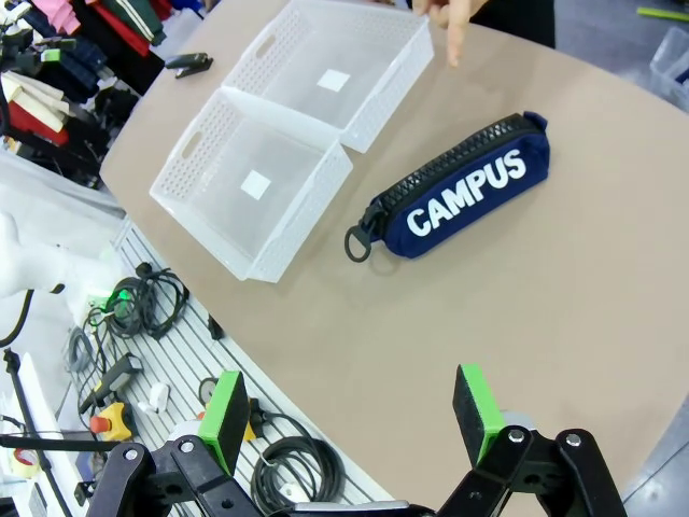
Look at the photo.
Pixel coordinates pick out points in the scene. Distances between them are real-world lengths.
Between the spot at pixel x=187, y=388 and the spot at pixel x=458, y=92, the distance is 719 millimetres.
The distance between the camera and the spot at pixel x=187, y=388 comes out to 724 millimetres.
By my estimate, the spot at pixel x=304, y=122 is 494 millimetres from the camera.
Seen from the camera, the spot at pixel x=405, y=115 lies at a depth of 508 millimetres.
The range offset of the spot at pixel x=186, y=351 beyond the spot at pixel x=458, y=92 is 265 millimetres.
